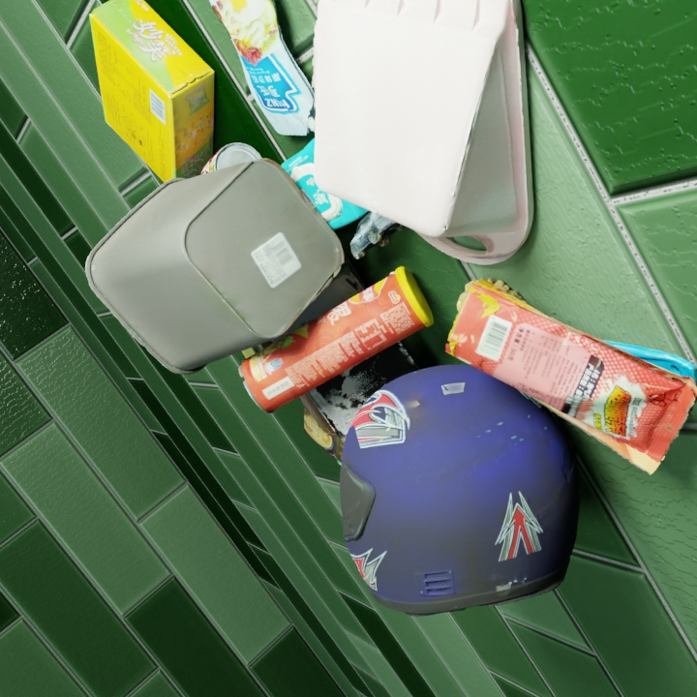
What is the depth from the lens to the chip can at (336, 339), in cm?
98.2
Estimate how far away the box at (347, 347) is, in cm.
111.3
